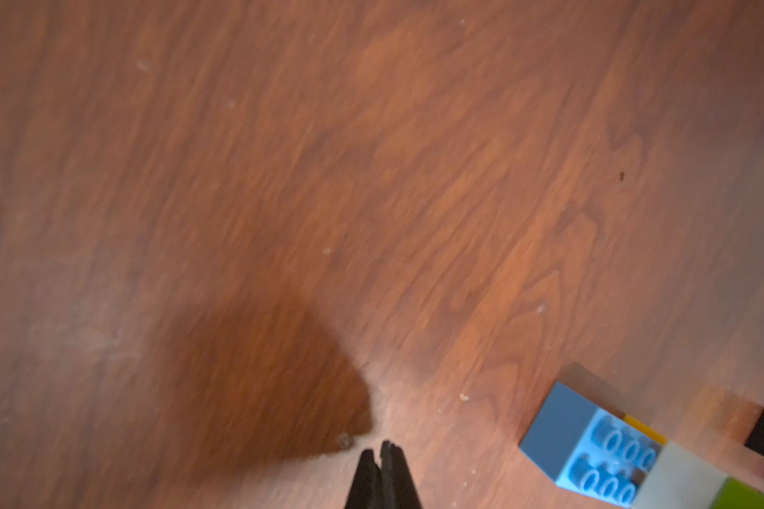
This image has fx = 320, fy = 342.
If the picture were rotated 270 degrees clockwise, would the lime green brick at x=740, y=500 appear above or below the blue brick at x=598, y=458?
Above.
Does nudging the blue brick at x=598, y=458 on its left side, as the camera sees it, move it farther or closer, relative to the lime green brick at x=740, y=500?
Closer.
